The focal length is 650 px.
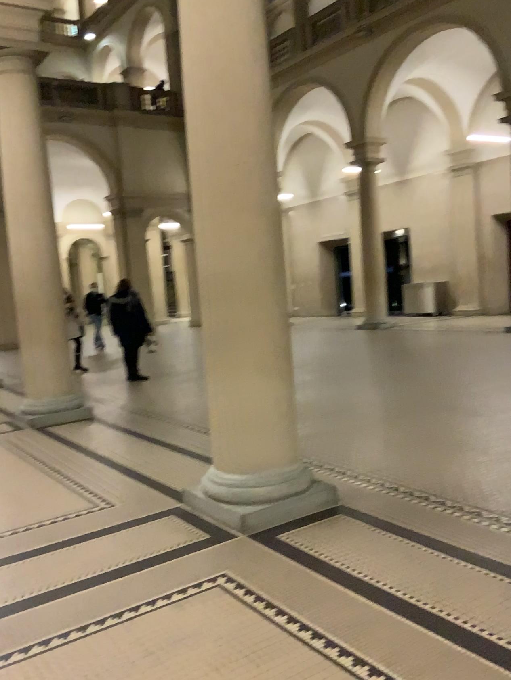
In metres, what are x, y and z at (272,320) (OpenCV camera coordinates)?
(0.10, -0.12, 3.85)

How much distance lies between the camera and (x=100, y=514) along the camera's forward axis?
164 inches

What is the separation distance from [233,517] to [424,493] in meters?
1.26

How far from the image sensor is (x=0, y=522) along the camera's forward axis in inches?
161

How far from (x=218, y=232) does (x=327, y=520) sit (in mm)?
1805

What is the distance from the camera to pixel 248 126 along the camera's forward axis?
3.75 metres

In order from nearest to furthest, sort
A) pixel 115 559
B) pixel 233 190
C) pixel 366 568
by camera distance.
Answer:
pixel 366 568
pixel 115 559
pixel 233 190

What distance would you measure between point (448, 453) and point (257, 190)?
2.42 metres

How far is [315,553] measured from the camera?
11.0ft

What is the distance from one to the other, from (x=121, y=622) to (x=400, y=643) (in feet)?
3.83

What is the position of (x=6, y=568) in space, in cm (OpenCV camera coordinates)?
(-131, 120, 338)

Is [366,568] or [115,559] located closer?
[366,568]

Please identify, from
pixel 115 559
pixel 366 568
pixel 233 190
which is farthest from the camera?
pixel 233 190

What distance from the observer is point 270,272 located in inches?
150

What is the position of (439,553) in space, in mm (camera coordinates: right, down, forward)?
(921, 1068, 3241)

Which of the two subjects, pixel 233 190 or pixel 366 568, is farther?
pixel 233 190

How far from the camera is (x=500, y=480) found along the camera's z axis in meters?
4.16

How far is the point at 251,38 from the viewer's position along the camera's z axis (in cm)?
379

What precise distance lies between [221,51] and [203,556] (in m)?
2.81

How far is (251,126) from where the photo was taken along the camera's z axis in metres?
3.76

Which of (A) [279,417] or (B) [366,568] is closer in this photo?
(B) [366,568]

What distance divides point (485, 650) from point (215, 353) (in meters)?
2.10

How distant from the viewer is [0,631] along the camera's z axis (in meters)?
2.76
